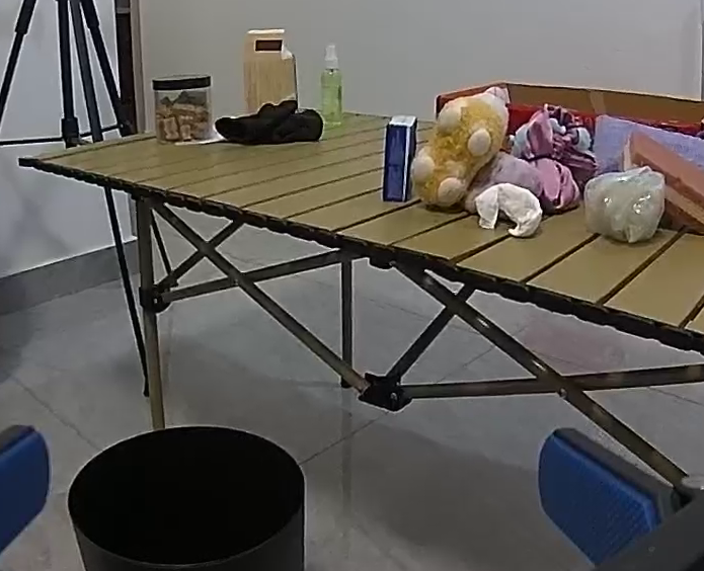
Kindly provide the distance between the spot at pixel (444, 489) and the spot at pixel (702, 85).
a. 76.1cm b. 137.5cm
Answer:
b. 137.5cm
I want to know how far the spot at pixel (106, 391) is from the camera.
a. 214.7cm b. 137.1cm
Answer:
b. 137.1cm
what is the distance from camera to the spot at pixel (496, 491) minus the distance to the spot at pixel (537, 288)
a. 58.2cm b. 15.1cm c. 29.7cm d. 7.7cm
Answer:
a. 58.2cm
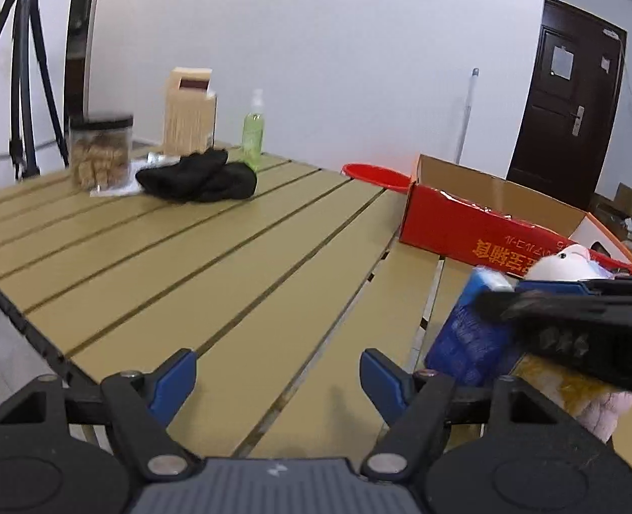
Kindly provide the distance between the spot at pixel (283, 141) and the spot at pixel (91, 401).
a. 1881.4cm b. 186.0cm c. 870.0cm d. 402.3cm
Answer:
b. 186.0cm
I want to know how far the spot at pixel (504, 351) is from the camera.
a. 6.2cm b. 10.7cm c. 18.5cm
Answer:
c. 18.5cm
